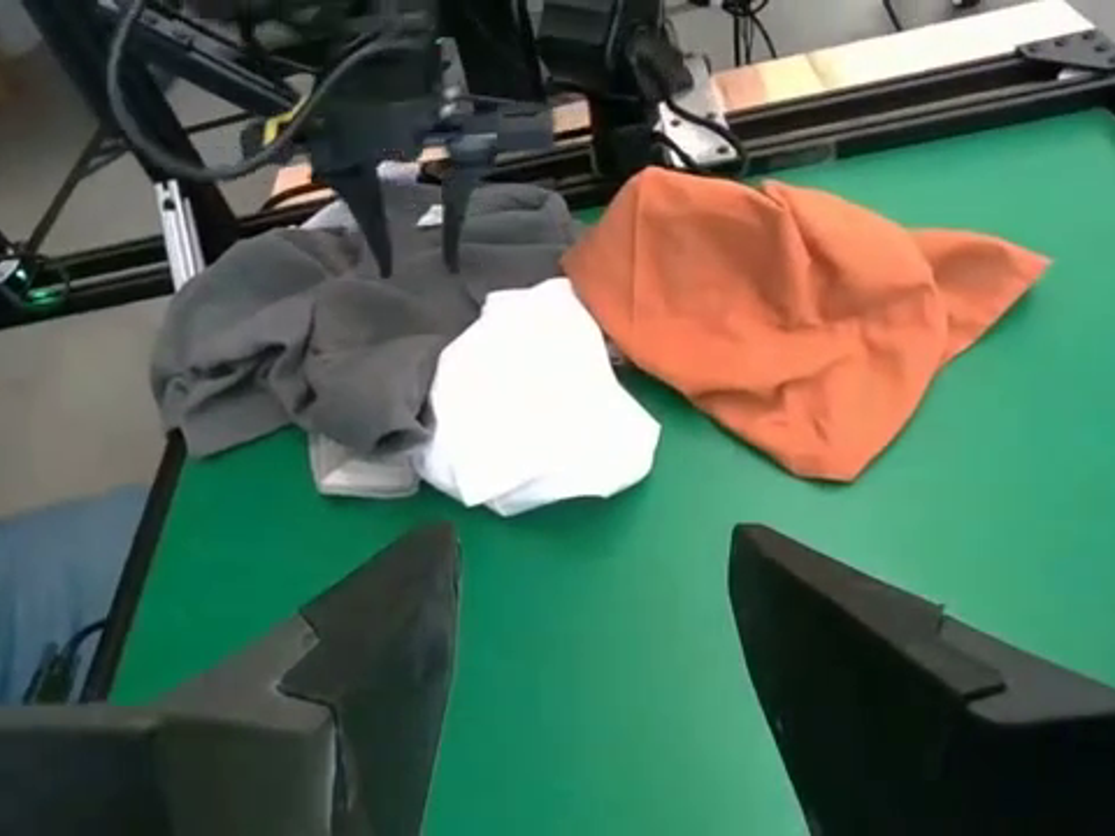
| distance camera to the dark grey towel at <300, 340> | 50.4 cm. |
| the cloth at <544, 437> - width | 13.1 cm. |
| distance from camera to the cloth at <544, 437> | 43.3 cm. |
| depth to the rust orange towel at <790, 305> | 47.1 cm. |
